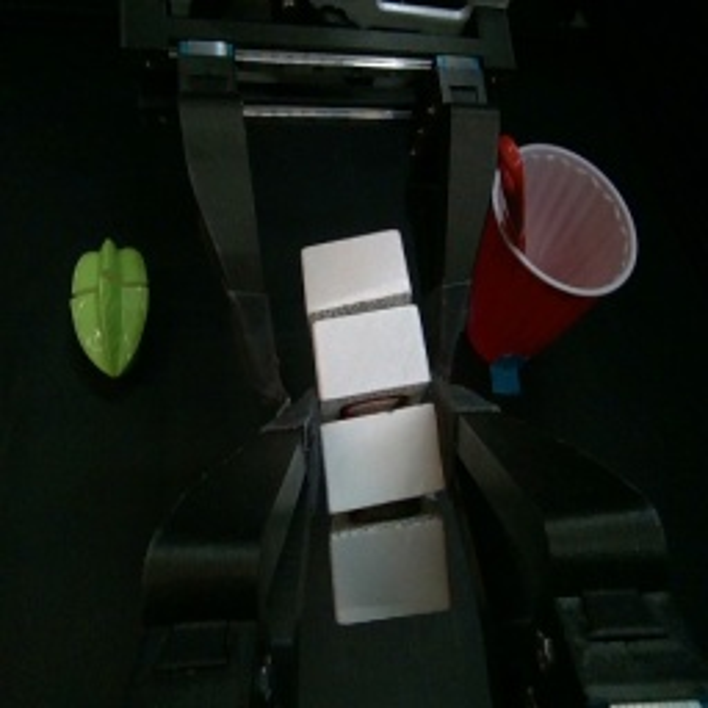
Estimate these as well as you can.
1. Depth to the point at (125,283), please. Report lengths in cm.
32.8 centimetres
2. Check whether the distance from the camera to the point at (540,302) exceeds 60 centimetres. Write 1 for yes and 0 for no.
0
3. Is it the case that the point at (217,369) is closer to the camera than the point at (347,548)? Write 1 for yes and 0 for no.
0
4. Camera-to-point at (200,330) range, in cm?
34.8 centimetres
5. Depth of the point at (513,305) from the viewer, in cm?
28.7 centimetres
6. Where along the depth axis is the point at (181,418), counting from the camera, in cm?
31.7 centimetres
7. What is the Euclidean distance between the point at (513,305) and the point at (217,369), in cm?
22.0 centimetres
